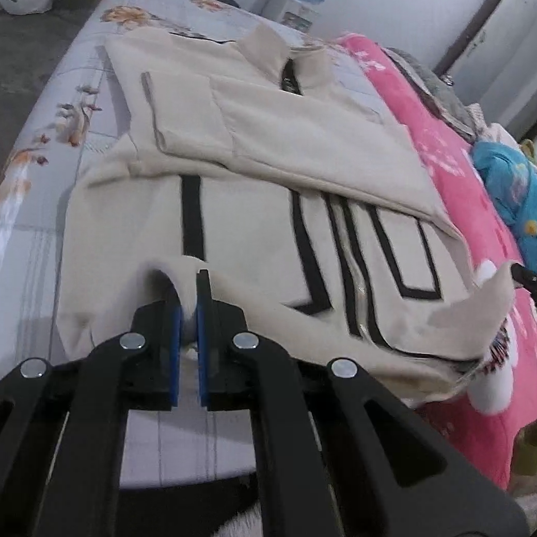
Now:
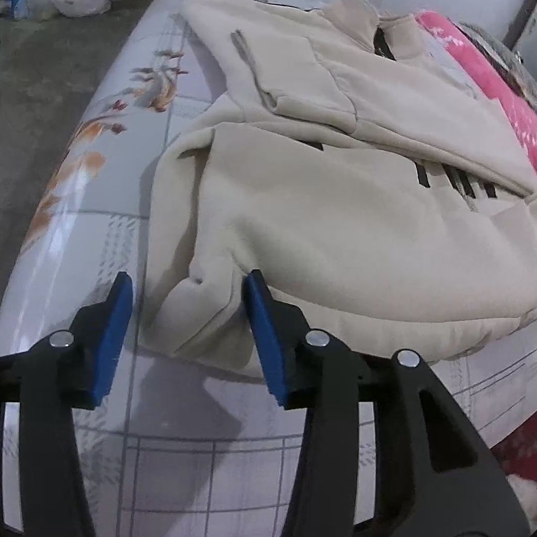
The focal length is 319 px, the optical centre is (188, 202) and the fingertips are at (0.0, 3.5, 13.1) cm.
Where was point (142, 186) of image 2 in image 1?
[59, 206]
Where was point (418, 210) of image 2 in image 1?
[286, 236]
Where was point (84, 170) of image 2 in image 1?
[16, 194]
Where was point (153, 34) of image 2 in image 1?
[78, 67]
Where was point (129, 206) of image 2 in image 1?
[49, 222]
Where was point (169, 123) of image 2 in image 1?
[81, 156]
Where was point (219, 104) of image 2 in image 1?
[121, 142]
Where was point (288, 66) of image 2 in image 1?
[183, 108]
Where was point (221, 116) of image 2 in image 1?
[120, 155]
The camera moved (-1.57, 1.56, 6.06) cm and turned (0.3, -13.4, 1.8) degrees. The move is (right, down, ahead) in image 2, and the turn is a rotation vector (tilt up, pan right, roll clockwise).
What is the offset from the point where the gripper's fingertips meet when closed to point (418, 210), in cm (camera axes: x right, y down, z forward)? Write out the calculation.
Match in image 1: (286, 236)
Lens distortion: too large to triangulate
Depth by eye ≈ 16.0 cm
Right of the camera ≈ 14.3 cm
Down from the camera ≈ 0.5 cm
Offset = (right, down, depth) - fingertips = (14.3, 0.5, 16.0) - (0.0, 3.5, 13.1) = (14.3, -3.0, 2.9) cm
Between the fingers? no
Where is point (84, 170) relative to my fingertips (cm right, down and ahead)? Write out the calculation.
Match in image 1: (16, 194)
Lens distortion: significant, but it mostly cancels in the depth
Corrected for the turn = (16, 194) rotated by (-0.3, 13.4, -1.8) degrees = (103, 200)
Shift in y = 200 - 170 = 30 px
Pixels from centre = 200 - 202 = -2 px
Depth = (focal length × move down - pixels from centre × move ahead) / shift = (319 × 1.56 - (-2) × 6.06) / 30 = (497.64 - (-12.12)) / 30 = 509.76 / 30 = 17.0 cm
Right of the camera ≈ -5.8 cm
Down from the camera ≈ -1.8 cm
Offset = (right, down, depth) - fingertips = (-5.8, -1.8, 17.0) - (0.0, 3.5, 13.1) = (-5.8, -5.3, 3.9) cm
Between the fingers? no
